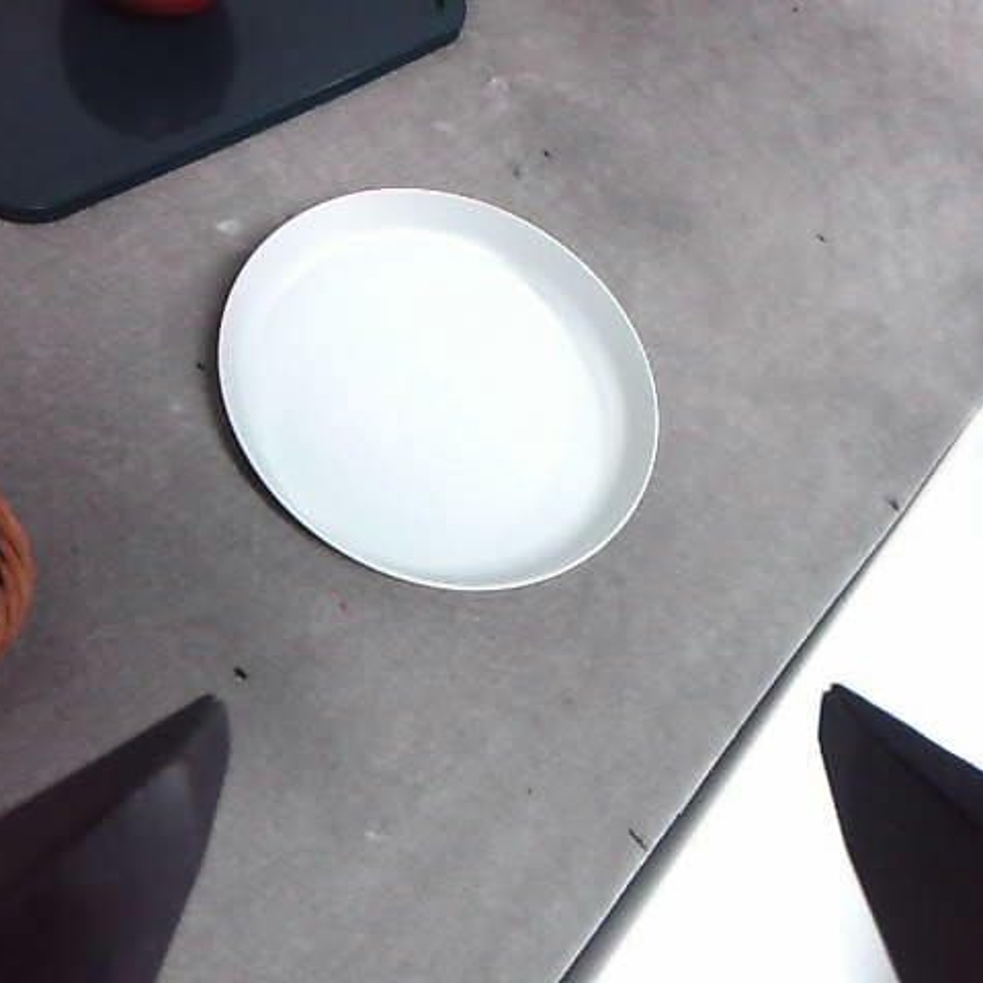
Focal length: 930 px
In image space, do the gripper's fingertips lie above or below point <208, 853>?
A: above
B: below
A: above
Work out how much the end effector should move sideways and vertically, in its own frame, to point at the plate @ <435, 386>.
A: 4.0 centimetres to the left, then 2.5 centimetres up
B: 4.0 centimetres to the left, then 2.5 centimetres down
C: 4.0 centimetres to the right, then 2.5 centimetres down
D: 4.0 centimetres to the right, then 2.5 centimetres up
B: 4.0 centimetres to the left, then 2.5 centimetres down
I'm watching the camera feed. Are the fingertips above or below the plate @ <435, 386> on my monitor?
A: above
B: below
B: below
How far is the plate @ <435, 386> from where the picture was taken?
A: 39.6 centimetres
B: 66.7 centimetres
A: 39.6 centimetres
